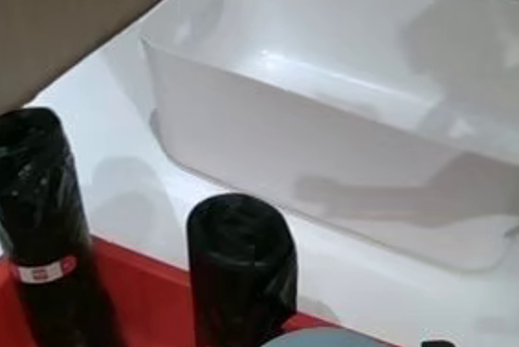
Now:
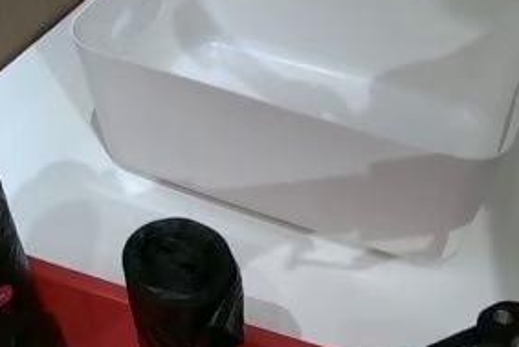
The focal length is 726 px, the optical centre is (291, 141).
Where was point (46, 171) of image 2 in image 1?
[105, 165]
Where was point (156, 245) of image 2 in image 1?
[219, 216]
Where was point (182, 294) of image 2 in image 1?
[242, 261]
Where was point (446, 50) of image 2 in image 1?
[497, 69]
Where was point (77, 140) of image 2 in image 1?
[136, 138]
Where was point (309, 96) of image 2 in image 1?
[360, 108]
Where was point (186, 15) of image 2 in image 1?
[245, 26]
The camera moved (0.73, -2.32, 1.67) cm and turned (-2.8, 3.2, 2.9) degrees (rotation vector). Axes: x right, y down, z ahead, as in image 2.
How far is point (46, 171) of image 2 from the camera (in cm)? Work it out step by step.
Same point in image 1: (105, 165)
Lens distortion: small
Corrected for the turn = (105, 165) rotated by (2.8, -3.2, -2.9) degrees = (62, 140)
Shift in y = 140 − 171 = -31 px
Pixels from centre = 140 − 141 = -1 px
Depth = (focal length × move down − pixels from centre × move ahead) / shift = (726 × (-2.32) − (-1) × 1.67) / (-31) = (-1684.32 − (-1.67)) / (-31) = -1682.65 / (-31) = 54.3 cm
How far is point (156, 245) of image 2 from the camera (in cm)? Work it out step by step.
Same point in image 1: (219, 216)
Lens distortion: small
Corrected for the turn = (219, 216) rotated by (2.8, -3.2, -2.9) degrees = (181, 185)
Shift in y = 185 − 245 = -60 px
Pixels from centre = 185 − 141 = 44 px
Depth = (focal length × move down − pixels from centre × move ahead) / shift = (726 × (-2.32) − 44 × 1.67) / (-60) = (-1684.32 − 73.48) / (-60) = -1757.8 / (-60) = 29.3 cm
